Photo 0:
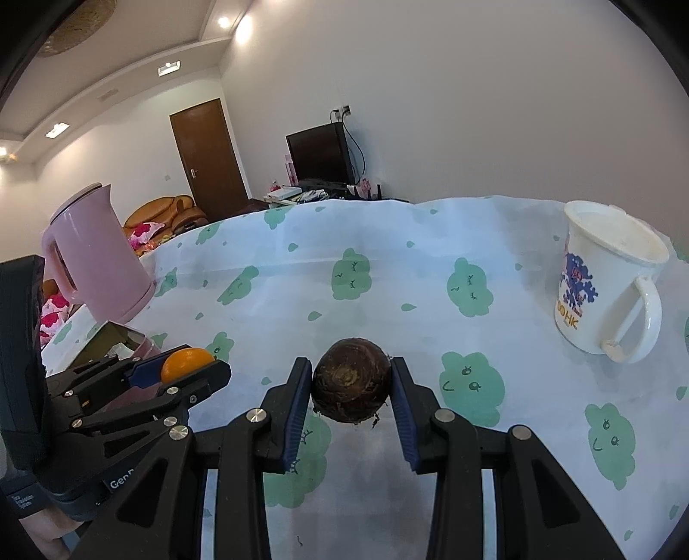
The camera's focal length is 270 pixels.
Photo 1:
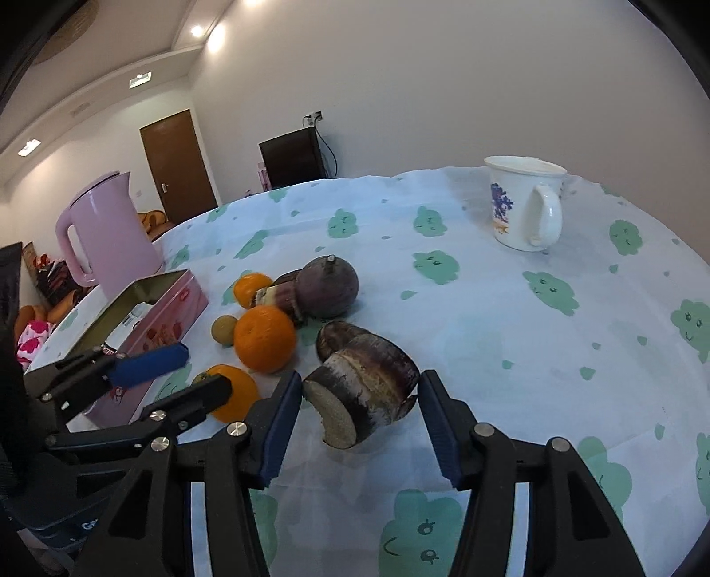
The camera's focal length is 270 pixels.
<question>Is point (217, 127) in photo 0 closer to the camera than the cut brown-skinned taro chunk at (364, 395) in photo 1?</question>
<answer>No.</answer>
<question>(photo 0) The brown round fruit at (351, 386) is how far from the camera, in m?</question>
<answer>0.10 metres.</answer>
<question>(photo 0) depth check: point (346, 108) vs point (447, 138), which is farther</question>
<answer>Point (346, 108).</answer>
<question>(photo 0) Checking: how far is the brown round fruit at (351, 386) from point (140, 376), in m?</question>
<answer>0.14 metres.</answer>
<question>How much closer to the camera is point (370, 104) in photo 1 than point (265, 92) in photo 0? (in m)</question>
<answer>0.81 metres.</answer>
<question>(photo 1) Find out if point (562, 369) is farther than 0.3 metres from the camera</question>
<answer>No.</answer>
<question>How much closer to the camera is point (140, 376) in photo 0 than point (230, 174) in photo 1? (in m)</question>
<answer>2.86 metres.</answer>
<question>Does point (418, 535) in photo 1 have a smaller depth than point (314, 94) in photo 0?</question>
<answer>Yes.</answer>
